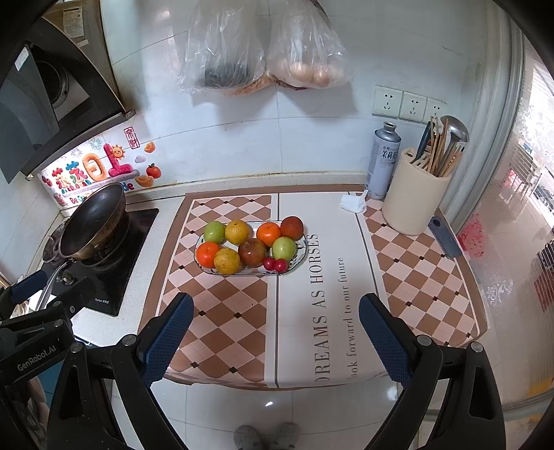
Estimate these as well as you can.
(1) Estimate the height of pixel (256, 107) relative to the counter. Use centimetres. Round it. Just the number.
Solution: 27
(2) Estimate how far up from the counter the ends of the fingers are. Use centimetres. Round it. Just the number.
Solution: 30
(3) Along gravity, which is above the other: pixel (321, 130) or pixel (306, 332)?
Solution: pixel (321, 130)
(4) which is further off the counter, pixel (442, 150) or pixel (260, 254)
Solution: pixel (442, 150)
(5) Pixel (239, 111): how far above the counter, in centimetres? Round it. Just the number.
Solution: 26
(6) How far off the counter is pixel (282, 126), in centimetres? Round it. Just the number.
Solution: 20
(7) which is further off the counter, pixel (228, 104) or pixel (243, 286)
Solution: pixel (228, 104)
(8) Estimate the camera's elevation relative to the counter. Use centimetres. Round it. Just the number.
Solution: 43
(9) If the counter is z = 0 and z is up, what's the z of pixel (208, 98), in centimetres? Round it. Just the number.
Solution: 32
